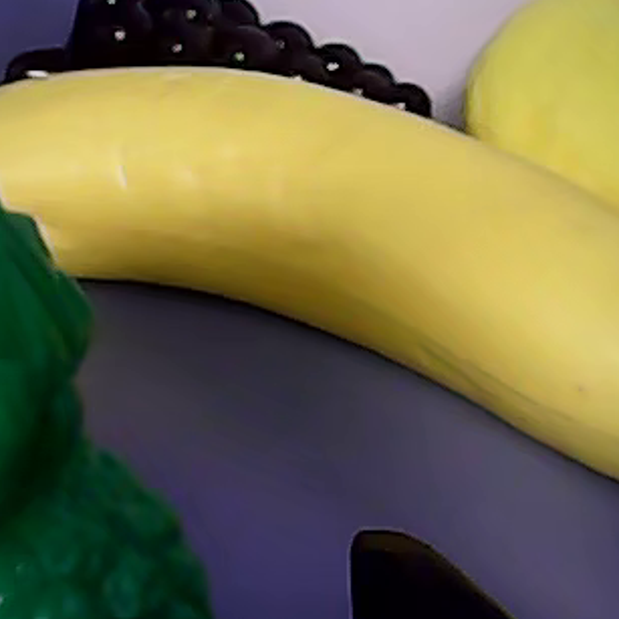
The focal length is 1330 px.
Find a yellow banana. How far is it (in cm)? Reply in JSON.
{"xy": [333, 210], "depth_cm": 19.0}
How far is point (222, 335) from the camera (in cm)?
21.0
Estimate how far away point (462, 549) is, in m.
0.164
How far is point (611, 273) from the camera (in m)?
0.170
